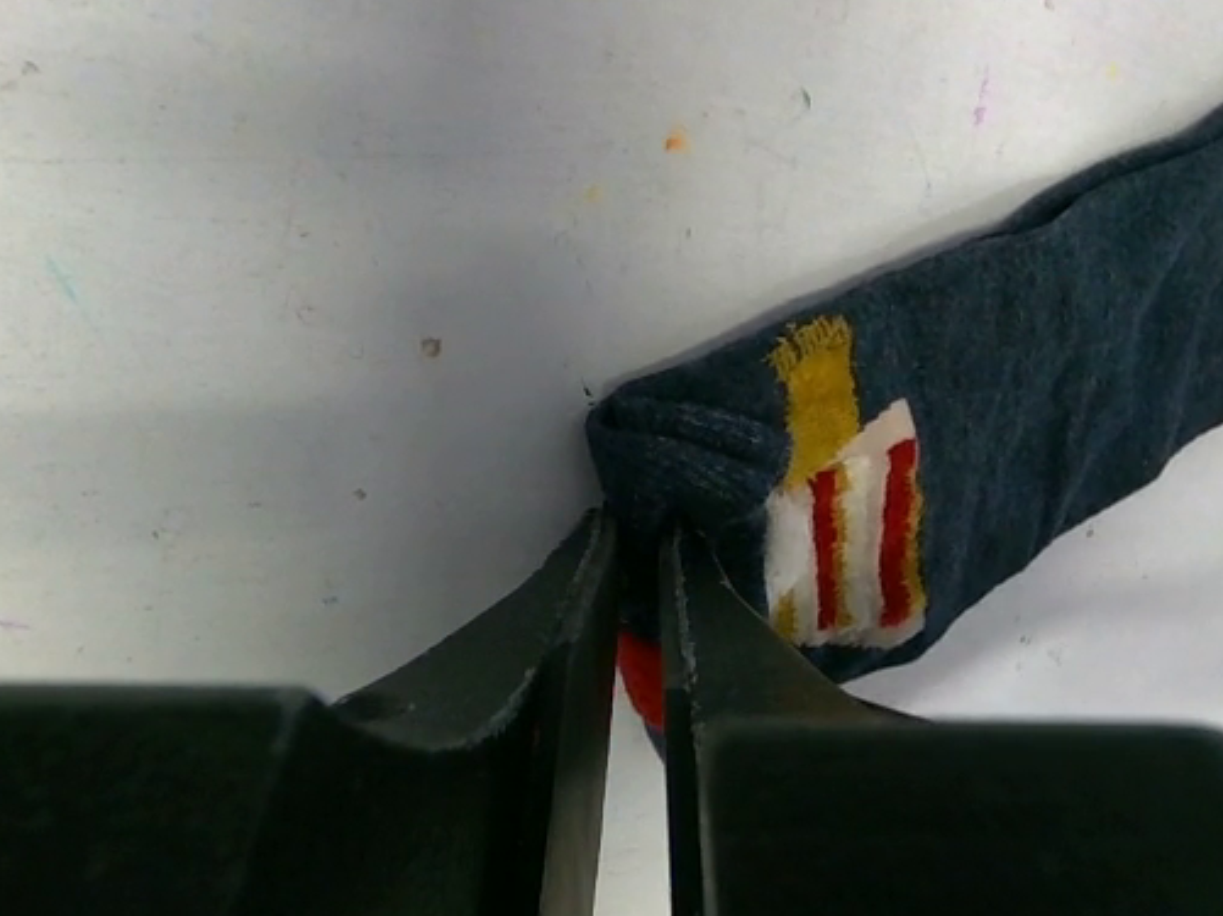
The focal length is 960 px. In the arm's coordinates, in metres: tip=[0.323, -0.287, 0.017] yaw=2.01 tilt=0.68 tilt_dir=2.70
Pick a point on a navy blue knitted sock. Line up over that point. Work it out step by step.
Navy blue knitted sock: at (872, 460)
Spot straight below the gripper: (616, 510)
Gap right in the image ≈ 0.042 m
Gap up in the image ≈ 0.005 m
Image right, in the arm's axes = (cos(yaw), sin(yaw)) = (cos(2.01), sin(2.01)) = (-0.425, 0.905)
Image up, in the arm's axes = (-sin(yaw), cos(yaw)) = (-0.905, -0.425)
Move = gap right × image right + gap up × image up = 0.042 × (-0.425, 0.905) + 0.005 × (-0.905, -0.425) = (-0.022, 0.036) m
New position = tip + move = (0.323, -0.287) + (-0.022, 0.036) = (0.301, -0.251) m
Distance to move = √((-0.022)² + 0.036²) = 0.042 m
Lined up already (within 0.02 m)? 0.042 ≥ 0.02, so no
